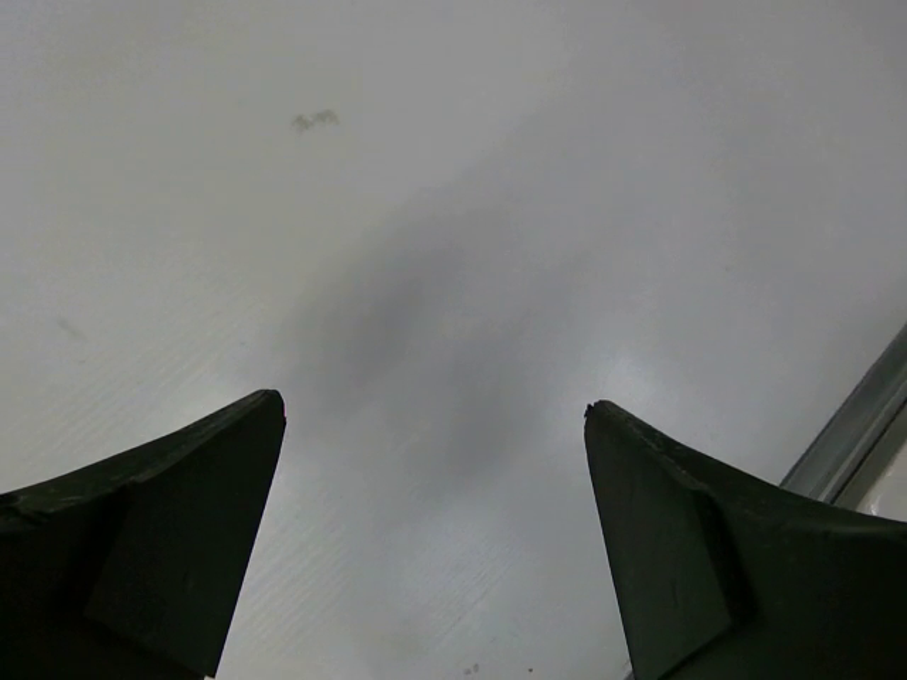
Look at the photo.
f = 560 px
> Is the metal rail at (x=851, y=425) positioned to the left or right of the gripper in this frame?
Right.
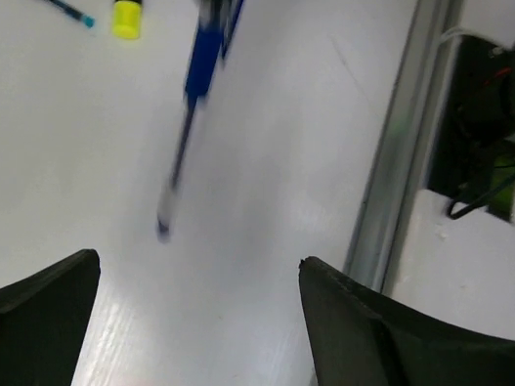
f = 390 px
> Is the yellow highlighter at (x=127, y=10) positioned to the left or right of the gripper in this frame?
Left.
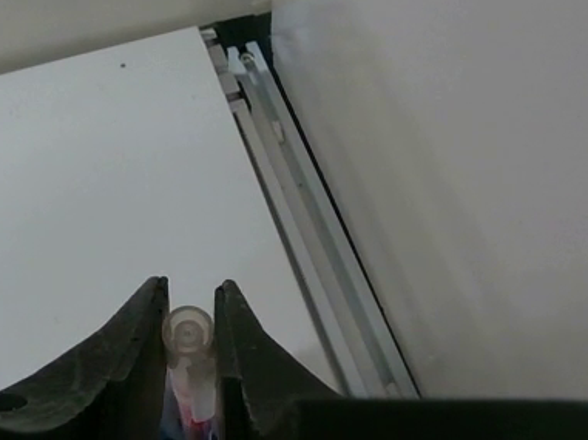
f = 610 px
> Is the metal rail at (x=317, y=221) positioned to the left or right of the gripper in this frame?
Right.
